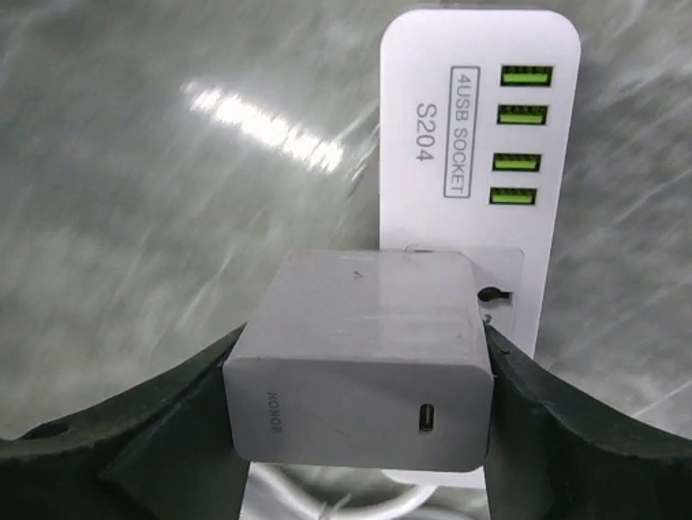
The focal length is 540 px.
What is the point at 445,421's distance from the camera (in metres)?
0.107

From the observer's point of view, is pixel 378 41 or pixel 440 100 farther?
pixel 378 41

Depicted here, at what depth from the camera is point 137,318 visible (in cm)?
23.4

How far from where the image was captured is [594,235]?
0.179 meters

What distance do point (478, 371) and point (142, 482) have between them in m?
0.061

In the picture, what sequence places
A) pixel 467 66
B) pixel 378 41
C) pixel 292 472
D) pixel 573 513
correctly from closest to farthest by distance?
pixel 573 513 → pixel 467 66 → pixel 378 41 → pixel 292 472

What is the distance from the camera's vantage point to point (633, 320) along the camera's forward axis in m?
0.189

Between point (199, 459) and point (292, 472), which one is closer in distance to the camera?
point (199, 459)

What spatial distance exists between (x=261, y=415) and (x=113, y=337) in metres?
0.153

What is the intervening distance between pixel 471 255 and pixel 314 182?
68 millimetres

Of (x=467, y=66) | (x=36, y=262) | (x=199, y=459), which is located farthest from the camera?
(x=36, y=262)

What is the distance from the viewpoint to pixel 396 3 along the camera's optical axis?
164mm

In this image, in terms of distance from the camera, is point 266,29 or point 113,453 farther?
point 266,29

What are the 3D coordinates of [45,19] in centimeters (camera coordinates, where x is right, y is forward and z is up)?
(-10.1, 18.9, 8.1)

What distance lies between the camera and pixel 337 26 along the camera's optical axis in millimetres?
170

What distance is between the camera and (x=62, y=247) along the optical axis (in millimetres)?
227

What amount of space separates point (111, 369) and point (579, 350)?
0.665 feet

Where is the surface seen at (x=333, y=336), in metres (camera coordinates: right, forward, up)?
(-0.002, 0.114, -0.016)

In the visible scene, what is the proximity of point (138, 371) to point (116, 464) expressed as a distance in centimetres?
18.9

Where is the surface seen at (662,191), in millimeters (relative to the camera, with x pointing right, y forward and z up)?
(104, 169, 23)

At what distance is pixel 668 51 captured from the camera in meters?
0.153

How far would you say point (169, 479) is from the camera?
0.086m

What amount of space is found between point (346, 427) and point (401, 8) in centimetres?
12.5
